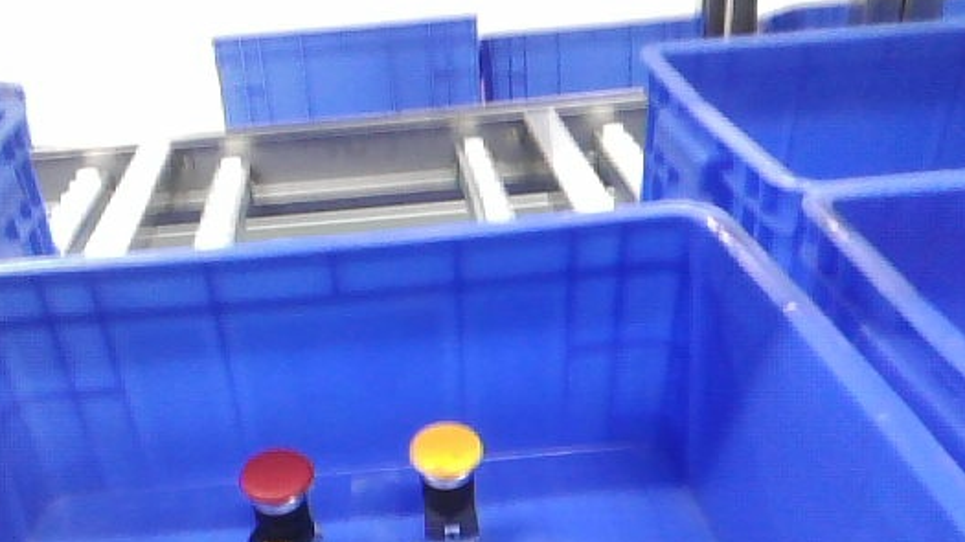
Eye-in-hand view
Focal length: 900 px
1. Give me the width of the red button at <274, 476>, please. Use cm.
Probably around 3.7 centimeters.
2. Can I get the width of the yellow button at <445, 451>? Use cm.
Probably around 3.7 centimeters.
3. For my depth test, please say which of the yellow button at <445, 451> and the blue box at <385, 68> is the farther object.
The blue box lies farther out.
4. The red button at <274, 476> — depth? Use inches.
Approximately 18.3 inches.
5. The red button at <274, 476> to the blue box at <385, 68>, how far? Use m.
Just about 1.084 meters.
